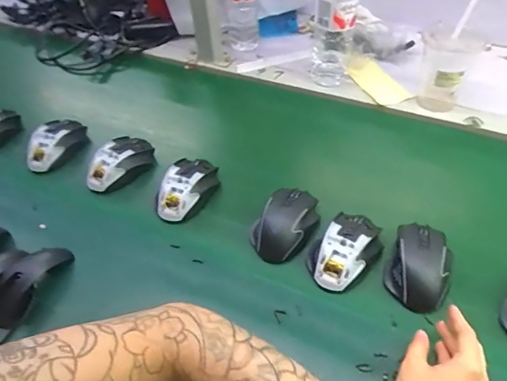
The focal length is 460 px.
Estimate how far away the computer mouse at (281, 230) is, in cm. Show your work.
Edge pixels: (308, 191), (262, 260)
Physical span ≈ 11.1 cm
Span in pixels = √((308 - 262)² + (260 - 191)²) = 83 px
Depth = focal length × physical span / span in pixels = 460 × 11.1 / 83 = 61.5 cm
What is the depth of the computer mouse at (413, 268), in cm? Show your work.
Edge pixels: (417, 223), (418, 313)
Physical span ≈ 11.0 cm
Span in pixels = √((418 - 417)² + (313 - 223)²) = 90 px
Depth = focal length × physical span / span in pixels = 460 × 11.0 / 90 = 56.2 cm
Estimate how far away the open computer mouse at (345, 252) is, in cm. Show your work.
Edge pixels: (372, 221), (313, 279)
Physical span ≈ 10.6 cm
Span in pixels = √((372 - 313)² + (279 - 221)²) = 83 px
Depth = focal length × physical span / span in pixels = 460 × 10.6 / 83 = 58.7 cm
